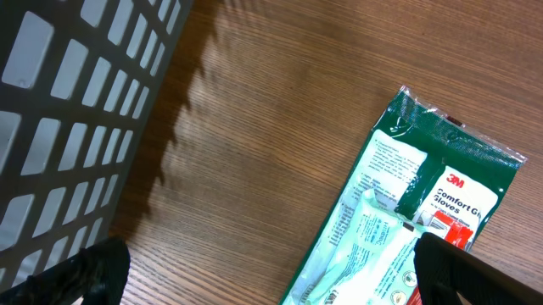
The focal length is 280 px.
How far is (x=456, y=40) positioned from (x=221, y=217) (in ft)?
0.957

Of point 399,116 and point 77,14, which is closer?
point 77,14

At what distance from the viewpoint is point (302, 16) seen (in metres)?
0.273

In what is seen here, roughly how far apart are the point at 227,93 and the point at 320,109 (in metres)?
0.092

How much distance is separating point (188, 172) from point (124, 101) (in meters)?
0.099

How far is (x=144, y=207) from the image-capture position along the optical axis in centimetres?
26.7

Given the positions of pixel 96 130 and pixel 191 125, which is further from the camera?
pixel 191 125

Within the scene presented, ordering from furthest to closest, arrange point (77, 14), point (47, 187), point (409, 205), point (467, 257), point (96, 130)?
1. point (409, 205)
2. point (96, 130)
3. point (47, 187)
4. point (77, 14)
5. point (467, 257)

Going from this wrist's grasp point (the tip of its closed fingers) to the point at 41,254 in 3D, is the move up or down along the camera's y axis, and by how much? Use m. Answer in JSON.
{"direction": "down", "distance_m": 0.023}

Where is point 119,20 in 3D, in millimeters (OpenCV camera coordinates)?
(-82, -71, 147)

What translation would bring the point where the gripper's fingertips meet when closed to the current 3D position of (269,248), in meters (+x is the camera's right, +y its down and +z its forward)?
(-0.002, 0.059, 0.171)

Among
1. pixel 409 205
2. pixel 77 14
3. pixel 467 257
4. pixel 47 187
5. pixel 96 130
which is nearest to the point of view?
pixel 467 257

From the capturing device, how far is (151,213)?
0.875 ft

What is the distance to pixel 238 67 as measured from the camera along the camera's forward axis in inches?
10.65

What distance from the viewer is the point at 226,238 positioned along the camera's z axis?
0.873 feet

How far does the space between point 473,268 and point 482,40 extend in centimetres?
29.6

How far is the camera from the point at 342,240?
9.77 inches

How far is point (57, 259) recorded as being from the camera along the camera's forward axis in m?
0.171

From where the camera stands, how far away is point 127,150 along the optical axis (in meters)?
0.228

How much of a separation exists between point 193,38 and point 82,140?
0.161m

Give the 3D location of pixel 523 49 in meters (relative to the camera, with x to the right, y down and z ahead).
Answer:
(0.251, -0.103, 0.272)

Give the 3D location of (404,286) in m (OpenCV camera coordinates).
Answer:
(0.112, 0.113, 0.231)

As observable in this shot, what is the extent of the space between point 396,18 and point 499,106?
0.134m

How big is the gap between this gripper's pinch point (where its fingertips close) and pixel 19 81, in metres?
0.110

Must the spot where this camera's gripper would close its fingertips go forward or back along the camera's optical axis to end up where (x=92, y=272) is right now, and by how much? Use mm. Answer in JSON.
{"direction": "back", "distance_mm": 22}

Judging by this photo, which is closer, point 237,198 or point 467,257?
point 467,257

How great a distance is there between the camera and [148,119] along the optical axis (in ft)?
0.885
